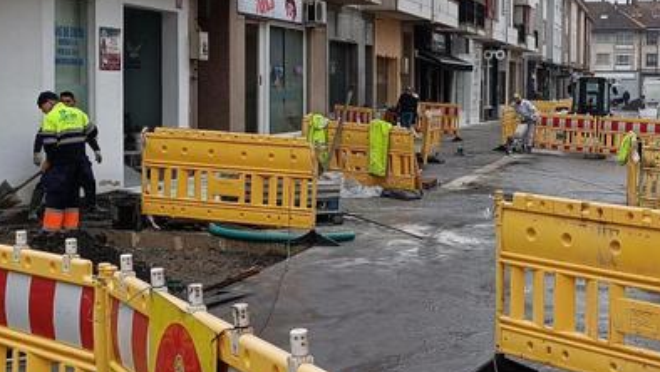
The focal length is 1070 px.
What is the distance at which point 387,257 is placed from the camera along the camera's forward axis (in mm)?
11787

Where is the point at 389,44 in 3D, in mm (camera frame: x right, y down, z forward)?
(1907, -4507, 33993)

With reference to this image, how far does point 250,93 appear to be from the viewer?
23234mm

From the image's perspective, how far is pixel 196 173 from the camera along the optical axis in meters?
13.5

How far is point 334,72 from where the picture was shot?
28.9 m

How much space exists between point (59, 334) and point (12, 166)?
1129 cm

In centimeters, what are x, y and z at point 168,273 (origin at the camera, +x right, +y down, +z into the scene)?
(-153, 84, 1047)

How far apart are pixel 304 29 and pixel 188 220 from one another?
43.6ft

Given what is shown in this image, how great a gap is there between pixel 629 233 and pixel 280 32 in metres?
19.4

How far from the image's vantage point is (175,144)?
13.7 metres

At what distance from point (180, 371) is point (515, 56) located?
62.1 metres

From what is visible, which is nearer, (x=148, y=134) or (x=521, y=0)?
(x=148, y=134)

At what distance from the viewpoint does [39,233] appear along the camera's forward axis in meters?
12.5

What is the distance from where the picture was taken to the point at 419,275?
10.8 m

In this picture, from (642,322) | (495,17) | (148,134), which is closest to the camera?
(642,322)

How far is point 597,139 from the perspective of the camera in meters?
29.9

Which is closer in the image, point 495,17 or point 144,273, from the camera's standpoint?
point 144,273

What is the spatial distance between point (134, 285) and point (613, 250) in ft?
10.1

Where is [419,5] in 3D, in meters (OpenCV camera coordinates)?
(2.80, -5.60, 33.11)

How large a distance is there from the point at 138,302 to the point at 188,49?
15.9 m

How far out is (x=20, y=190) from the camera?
1534 cm

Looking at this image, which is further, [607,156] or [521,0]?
[521,0]

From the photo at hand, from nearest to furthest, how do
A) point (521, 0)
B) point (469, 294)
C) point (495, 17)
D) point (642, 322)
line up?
point (642, 322)
point (469, 294)
point (495, 17)
point (521, 0)
